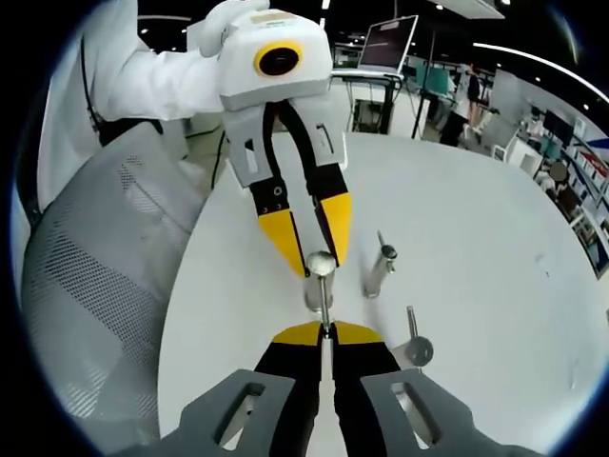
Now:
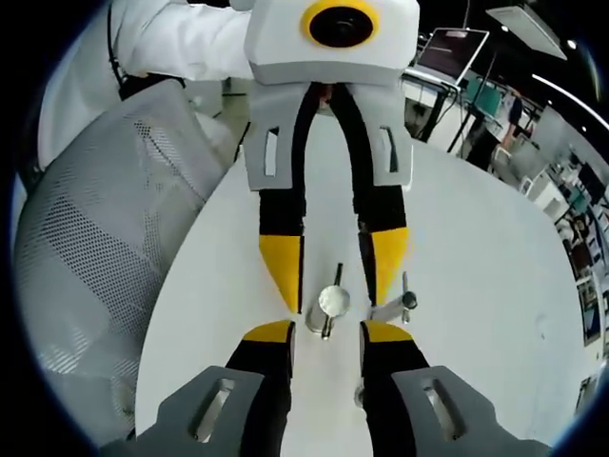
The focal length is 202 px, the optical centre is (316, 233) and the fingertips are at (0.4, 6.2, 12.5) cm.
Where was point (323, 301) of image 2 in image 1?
[312, 265]
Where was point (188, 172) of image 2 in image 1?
[172, 208]
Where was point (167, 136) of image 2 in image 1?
[149, 175]
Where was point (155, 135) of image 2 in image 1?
[138, 175]
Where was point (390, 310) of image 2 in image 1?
[379, 267]
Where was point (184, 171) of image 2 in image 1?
[168, 208]
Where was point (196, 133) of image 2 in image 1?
[174, 169]
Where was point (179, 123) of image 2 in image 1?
[157, 161]
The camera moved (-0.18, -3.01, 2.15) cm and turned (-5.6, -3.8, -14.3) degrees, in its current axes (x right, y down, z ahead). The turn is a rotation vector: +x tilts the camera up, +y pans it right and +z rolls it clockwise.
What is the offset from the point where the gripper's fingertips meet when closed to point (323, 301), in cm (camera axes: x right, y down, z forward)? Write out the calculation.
In image 1: (312, 265)
Lens distortion: small
Without the rotation = (312, 265) rotated by (5.6, 3.8, 14.3) degrees = (320, 245)
Parallax in y = 245 - 301 = -56 px
Pixels from centre = 245 - 233 = 12 px
Depth = (focal length × move down - pixels from centre × move ahead) / parallax = (202 × (-3.01) - 12 × 2.15) / (-56) = (-608.02 - 25.8) / (-56) = -633.82 / (-56) = 11.3 cm
Right of the camera = (x - centre x) × depth / focal length = (323 - 316) × 11.3 / 202 = 0.4 cm
Down from the camera = (y - centre y) × depth / focal length = (301 - 233) × 11.3 / 202 = 3.8 cm
Offset = (right, down, depth) - fingertips = (0.4, 3.8, 11.3) - (0.4, 6.2, 12.5) = (0.0, -2.4, -1.2) cm
If I closed now, would that point be between the fingertips? no
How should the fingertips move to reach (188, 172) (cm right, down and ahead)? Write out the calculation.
In image 1: (172, 208)
Lens distortion: too large to triangulate
Depth ≈ 21.2 cm
Right of the camera ≈ -16.2 cm
Down from the camera ≈ -7.7 cm
Offset = (right, down, depth) - fingertips = (-16.2, -7.7, 21.2) - (0.4, 6.2, 12.5) = (-16.6, -13.9, 8.7) cm
If I closed now, would that point be between the fingertips? no
